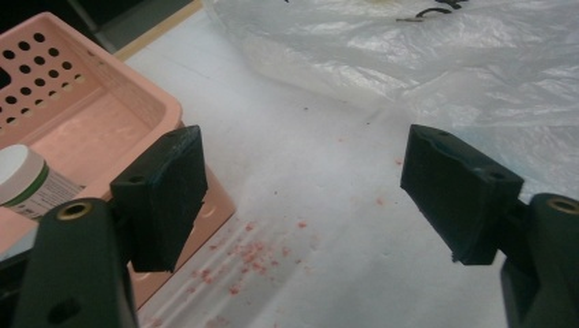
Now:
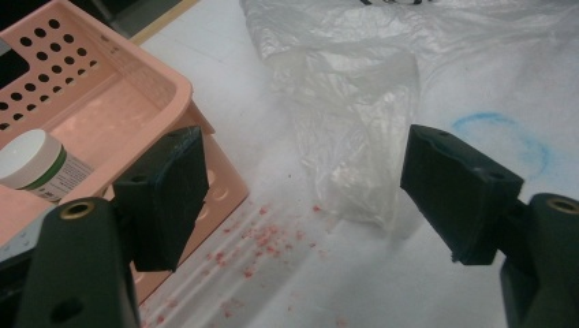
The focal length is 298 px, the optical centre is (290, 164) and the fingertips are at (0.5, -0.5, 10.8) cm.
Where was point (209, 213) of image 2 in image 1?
[197, 229]
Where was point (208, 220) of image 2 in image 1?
[195, 236]
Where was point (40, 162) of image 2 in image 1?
[22, 178]
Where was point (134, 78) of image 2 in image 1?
[120, 92]
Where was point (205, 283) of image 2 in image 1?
[190, 301]
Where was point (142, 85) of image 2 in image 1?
[128, 99]
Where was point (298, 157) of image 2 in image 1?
[285, 174]
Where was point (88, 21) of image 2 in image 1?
[73, 35]
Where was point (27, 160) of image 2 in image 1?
[9, 176]
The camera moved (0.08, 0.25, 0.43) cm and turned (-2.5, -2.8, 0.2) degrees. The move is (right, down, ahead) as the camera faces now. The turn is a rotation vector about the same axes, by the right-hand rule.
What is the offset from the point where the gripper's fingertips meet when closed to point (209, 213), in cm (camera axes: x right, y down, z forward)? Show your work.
In image 1: (197, 229)
Lens distortion: small
Without the rotation = (197, 229) rotated by (2.5, 2.8, -0.2) degrees = (214, 215)
Shift in x = 214 - 209 = 5 px, too small to triangulate
Depth ~ 16.6 cm
Right of the camera = (x - centre x) * depth / focal length = (209 - 290) * 16.6 / 298 = -4.5 cm
Down from the camera = (y - centre y) * depth / focal length = (213 - 164) * 16.6 / 298 = 2.7 cm
Offset = (right, down, depth) - fingertips = (-4.5, 2.7, 16.6) - (0.5, -0.5, 10.8) = (-5.0, 3.2, 5.8) cm
Between the fingers? no
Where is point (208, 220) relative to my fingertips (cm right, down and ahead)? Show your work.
In image 1: (195, 236)
Lens distortion: small
Without the rotation = (195, 236) rotated by (2.5, 2.8, -0.2) degrees = (212, 222)
Shift in x = 212 - 208 = 4 px, too small to triangulate
Depth ~ 16.8 cm
Right of the camera = (x - centre x) * depth / focal length = (208 - 290) * 16.8 / 298 = -4.6 cm
Down from the camera = (y - centre y) * depth / focal length = (220 - 164) * 16.8 / 298 = 3.2 cm
Offset = (right, down, depth) - fingertips = (-4.6, 3.2, 16.8) - (0.5, -0.5, 10.8) = (-5.1, 3.7, 6.0) cm
Between the fingers? no
